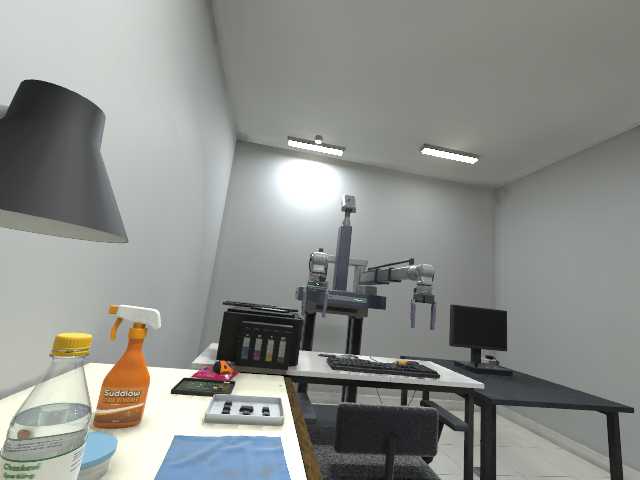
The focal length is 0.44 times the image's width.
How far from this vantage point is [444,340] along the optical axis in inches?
129.09

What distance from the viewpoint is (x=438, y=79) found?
81.73 inches

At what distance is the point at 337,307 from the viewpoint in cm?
209.3

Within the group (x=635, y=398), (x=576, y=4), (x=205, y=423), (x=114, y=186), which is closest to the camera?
(x=205, y=423)

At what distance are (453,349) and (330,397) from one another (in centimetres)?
145.9

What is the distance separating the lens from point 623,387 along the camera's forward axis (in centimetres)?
216.6

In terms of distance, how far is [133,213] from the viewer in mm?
1133

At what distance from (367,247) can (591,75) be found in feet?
7.131

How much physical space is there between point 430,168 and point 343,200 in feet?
5.670

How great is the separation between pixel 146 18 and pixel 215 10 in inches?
36.82

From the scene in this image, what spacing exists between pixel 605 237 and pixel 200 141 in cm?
320.4

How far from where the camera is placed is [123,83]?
0.941 metres

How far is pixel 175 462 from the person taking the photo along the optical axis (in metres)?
0.472

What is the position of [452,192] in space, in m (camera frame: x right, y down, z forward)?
(1.620, -0.581, 3.619)

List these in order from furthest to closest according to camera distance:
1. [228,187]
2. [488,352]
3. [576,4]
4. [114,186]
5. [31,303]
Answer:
[488,352], [228,187], [576,4], [114,186], [31,303]

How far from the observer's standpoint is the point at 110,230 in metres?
0.197

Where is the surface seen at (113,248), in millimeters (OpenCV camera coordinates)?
(-715, 29, 1025)

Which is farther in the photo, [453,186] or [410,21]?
[453,186]

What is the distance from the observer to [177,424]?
60.3 centimetres

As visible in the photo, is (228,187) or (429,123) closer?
(429,123)

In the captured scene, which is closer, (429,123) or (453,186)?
(429,123)

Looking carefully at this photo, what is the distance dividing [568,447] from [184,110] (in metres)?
3.769

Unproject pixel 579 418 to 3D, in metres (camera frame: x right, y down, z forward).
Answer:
(2.124, 1.461, 2.422)
